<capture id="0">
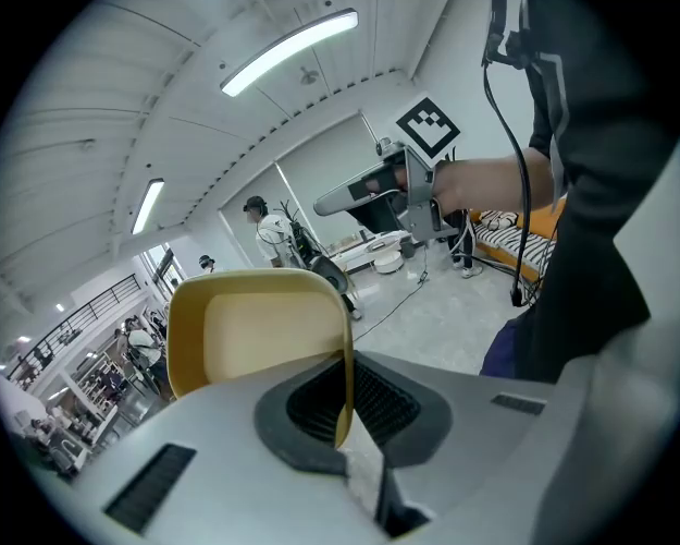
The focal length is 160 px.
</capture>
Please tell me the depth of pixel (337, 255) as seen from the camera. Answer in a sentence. The distance between the lens and pixel (337, 255) is 2.9 m.
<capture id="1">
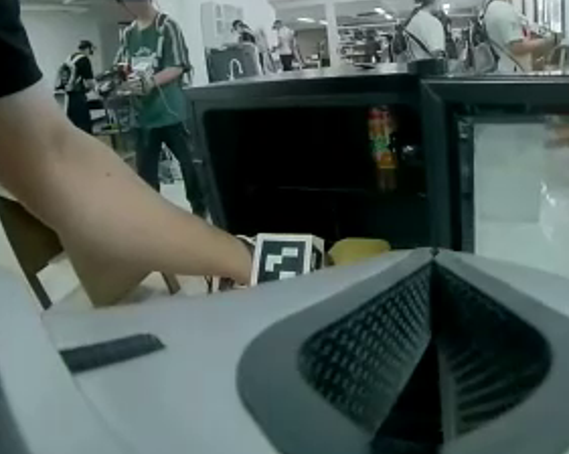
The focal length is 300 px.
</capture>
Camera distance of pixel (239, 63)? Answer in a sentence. The image puts pixel (239, 63) at a depth of 3.6 m.
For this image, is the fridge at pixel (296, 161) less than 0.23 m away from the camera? No
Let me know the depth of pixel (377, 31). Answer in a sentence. Relative to the camera, pixel (377, 31) sits at a depth of 3.5 m.
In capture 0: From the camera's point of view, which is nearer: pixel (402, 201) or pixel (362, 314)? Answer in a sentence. Comparing pixel (402, 201) with pixel (362, 314), the nearer to the camera is pixel (402, 201).
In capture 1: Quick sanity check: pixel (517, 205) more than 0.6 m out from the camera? No
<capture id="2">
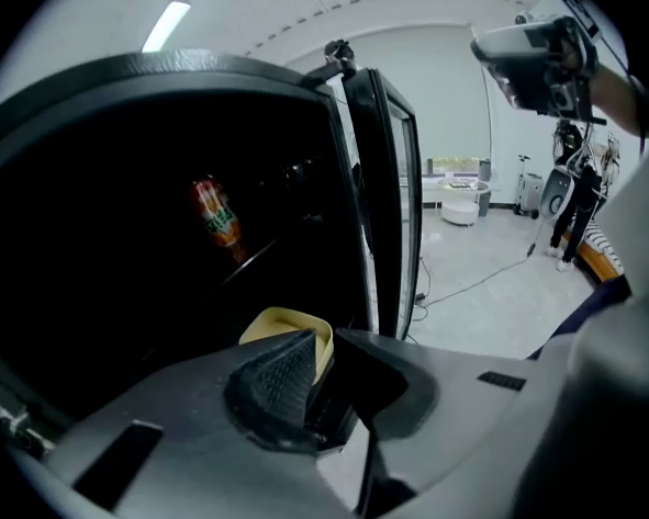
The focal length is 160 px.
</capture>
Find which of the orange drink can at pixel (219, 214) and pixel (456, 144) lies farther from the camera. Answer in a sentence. For the orange drink can at pixel (219, 214) versus pixel (456, 144), the deeper object is pixel (456, 144).
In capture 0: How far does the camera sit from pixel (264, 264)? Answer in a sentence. The distance between the lens and pixel (264, 264) is 3.5 m.
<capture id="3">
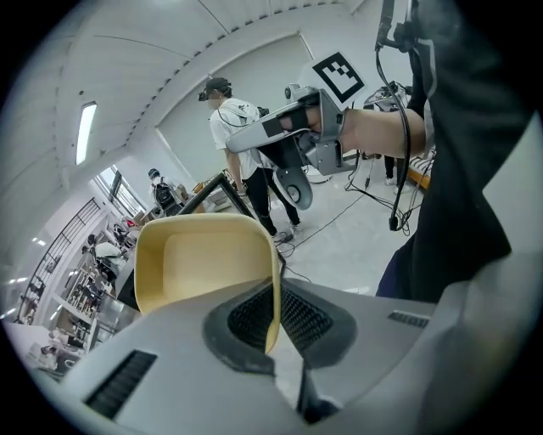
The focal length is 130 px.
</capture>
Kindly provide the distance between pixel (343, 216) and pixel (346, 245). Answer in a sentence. The actual distance between pixel (343, 216) and pixel (346, 245) is close to 0.4 m.
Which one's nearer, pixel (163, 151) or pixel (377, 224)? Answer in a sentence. Checking pixel (163, 151) against pixel (377, 224), the one with less depth is pixel (377, 224).
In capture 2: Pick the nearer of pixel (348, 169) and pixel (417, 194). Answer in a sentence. In the depth comparison of pixel (348, 169) and pixel (417, 194), the closer one is pixel (348, 169).
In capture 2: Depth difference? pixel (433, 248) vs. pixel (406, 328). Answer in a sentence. The offset in depth of pixel (433, 248) relative to pixel (406, 328) is 0.5 m.
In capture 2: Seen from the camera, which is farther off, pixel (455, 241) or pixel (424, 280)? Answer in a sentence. Given pixel (455, 241) and pixel (424, 280), the farther one from the lens is pixel (455, 241).
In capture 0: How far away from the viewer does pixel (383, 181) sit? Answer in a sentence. The depth of pixel (383, 181) is 0.2 m.
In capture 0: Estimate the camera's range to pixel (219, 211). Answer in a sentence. The camera is separated from pixel (219, 211) by 2.9 m.
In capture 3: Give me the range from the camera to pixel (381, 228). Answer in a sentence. The z-distance from the camera to pixel (381, 228) is 1.0 m.
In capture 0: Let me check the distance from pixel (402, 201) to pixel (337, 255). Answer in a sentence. From pixel (402, 201) to pixel (337, 255) it is 2.7 m.
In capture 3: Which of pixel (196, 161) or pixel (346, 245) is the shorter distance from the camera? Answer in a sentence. Between pixel (196, 161) and pixel (346, 245), the one that comes first in depth is pixel (346, 245).
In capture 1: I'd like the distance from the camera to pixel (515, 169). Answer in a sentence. From the lens, pixel (515, 169) is about 0.2 m away.
